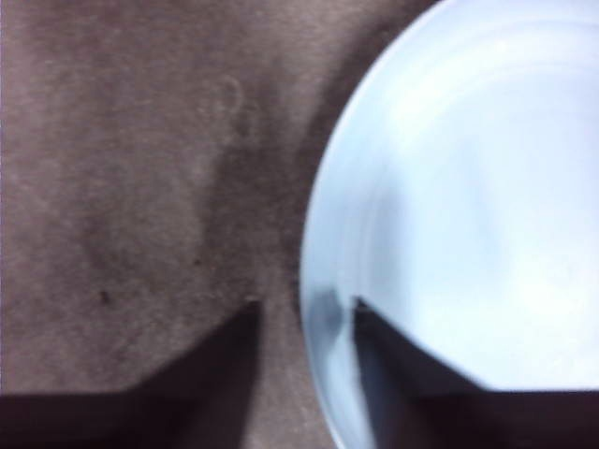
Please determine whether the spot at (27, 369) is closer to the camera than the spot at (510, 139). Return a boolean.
true
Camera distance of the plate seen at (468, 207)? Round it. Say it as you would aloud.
six inches
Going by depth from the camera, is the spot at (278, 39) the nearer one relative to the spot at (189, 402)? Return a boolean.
false
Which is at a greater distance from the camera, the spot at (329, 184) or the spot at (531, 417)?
the spot at (329, 184)
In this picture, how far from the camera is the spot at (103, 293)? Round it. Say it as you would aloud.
five inches
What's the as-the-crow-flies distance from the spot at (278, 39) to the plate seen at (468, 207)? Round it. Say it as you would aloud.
three inches
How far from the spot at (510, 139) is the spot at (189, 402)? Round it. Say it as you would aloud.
five inches
